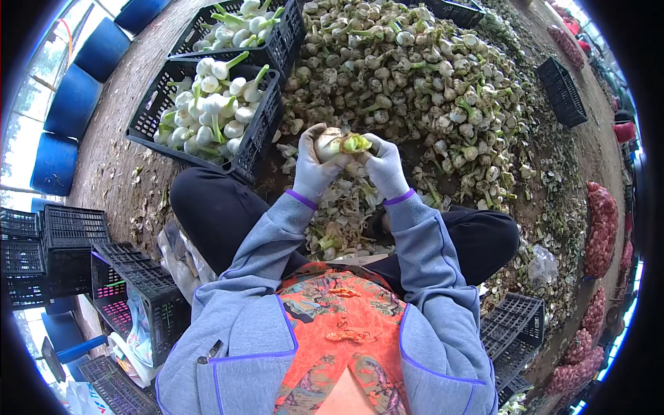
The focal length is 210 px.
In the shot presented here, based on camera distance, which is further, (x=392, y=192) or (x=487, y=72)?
(x=487, y=72)

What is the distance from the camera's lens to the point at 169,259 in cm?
63.8

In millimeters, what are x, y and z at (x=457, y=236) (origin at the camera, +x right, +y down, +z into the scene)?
(290, 63, 389)

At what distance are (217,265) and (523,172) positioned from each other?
4.193ft

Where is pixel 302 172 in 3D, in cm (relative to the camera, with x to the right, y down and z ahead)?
(-3.4, -5.9, 36.3)

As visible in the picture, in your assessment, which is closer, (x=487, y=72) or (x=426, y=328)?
(x=426, y=328)

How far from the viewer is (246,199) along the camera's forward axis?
400mm

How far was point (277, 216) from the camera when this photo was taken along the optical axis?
0.350 meters

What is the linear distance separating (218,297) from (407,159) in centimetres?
78.4

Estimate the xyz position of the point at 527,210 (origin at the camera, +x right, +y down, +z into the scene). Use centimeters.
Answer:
(105.2, 1.9, 70.8)

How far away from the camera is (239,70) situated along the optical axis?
0.506 m

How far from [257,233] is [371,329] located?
0.236 metres

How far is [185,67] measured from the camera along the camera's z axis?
52.8 centimetres

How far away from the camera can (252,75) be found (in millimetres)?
502

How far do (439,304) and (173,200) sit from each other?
50.9 centimetres

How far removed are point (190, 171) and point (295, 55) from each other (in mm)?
662

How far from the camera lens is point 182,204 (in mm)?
346

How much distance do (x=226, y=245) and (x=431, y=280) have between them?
0.386 metres

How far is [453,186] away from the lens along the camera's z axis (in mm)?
759

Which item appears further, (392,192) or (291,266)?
(291,266)

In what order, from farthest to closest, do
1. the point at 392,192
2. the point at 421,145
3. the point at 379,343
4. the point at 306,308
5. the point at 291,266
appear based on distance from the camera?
the point at 421,145
the point at 291,266
the point at 392,192
the point at 306,308
the point at 379,343

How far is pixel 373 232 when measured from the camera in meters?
0.709

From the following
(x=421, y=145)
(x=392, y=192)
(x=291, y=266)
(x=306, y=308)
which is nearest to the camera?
(x=306, y=308)
